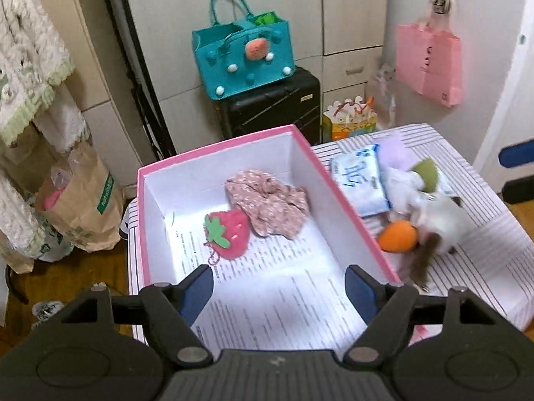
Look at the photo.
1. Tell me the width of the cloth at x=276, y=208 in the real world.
It measures about 68 mm.
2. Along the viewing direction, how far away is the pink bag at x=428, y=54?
856 mm.
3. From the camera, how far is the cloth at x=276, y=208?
I'd estimate 343 mm.
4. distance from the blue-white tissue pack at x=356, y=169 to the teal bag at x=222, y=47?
My estimate is 559 mm.
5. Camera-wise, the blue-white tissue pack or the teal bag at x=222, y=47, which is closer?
Looks like the blue-white tissue pack.
